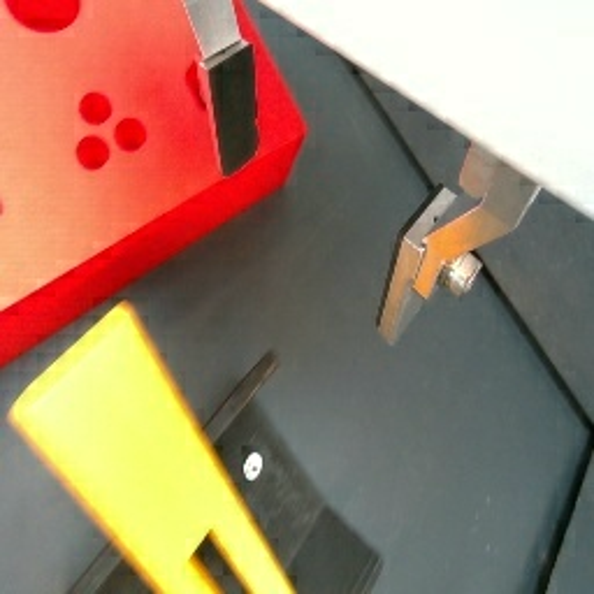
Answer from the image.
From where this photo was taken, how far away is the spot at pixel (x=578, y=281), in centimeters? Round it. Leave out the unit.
29
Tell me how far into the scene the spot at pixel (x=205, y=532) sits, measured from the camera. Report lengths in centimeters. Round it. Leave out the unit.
15
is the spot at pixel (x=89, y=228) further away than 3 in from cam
Yes.
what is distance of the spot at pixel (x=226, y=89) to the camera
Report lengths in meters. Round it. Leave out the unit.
0.14
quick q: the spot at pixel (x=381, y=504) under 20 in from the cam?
Yes.
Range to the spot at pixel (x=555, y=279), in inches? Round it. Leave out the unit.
12
